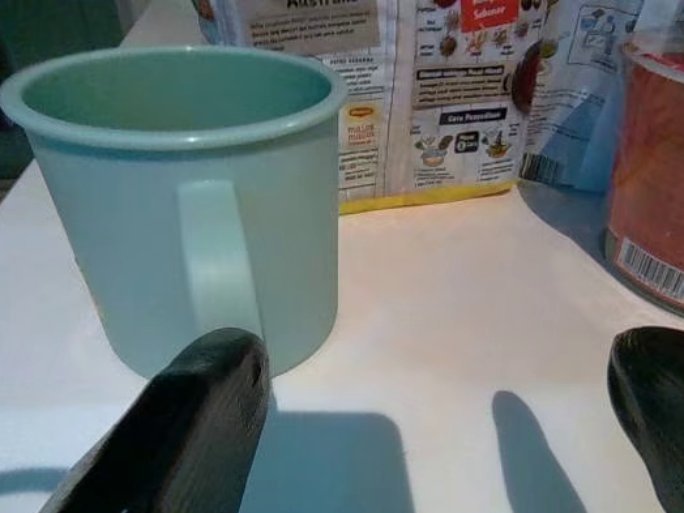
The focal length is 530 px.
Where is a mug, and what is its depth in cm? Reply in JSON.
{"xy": [180, 197], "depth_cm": 11.2}
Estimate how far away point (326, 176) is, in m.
0.139
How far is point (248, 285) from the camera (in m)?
0.105
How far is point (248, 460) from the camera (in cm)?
9.1
